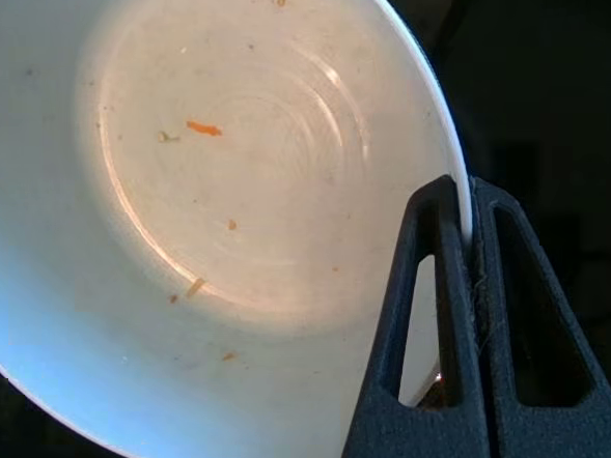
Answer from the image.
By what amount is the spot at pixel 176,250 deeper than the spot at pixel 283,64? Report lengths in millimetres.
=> 25 millimetres.
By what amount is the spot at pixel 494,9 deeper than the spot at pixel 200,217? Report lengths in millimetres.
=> 75 millimetres.
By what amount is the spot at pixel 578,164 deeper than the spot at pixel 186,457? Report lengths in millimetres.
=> 96 millimetres.
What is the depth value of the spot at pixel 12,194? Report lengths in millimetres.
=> 175 millimetres.
